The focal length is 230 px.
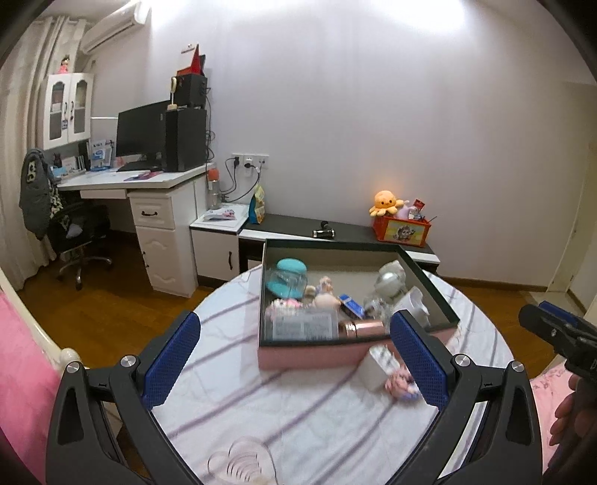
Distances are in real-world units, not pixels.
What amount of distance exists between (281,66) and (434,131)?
103.8 cm

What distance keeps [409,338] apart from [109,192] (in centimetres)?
145.3

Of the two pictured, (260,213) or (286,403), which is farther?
(260,213)

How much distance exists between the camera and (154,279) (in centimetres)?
124.1

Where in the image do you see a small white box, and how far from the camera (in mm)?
[375, 367], 216 mm

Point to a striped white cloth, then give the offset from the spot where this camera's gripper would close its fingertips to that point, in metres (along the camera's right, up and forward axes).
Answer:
[299,410], offset (0.007, -0.139, 0.067)

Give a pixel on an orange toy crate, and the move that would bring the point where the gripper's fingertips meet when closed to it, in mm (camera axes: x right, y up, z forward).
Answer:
(400, 231), offset (634, 120, 1114)

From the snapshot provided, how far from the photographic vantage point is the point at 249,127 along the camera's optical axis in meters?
1.28

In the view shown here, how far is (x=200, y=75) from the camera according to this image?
984 millimetres

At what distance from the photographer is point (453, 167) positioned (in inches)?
47.75

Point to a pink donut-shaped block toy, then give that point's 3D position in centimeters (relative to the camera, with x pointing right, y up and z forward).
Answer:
(400, 384), at (12.4, -15.9, 20.8)

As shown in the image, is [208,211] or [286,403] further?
[208,211]

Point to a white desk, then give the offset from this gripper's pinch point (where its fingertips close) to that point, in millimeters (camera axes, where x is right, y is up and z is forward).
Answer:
[149, 182], offset (-705, 345, 813)

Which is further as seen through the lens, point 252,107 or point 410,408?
point 252,107

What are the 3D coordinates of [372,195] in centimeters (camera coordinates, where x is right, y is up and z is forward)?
(51.3, 32.2, 138.7)

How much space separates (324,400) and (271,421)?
0.208ft

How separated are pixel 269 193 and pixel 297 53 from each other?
3.095 feet

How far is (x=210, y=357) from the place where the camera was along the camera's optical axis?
0.804ft

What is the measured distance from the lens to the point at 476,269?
1.51 meters

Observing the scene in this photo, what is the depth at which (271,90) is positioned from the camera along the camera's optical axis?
1155mm

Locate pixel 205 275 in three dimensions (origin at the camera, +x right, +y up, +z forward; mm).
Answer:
(-551, -187, 1366)

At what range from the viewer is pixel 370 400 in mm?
209

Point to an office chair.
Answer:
[74,238]
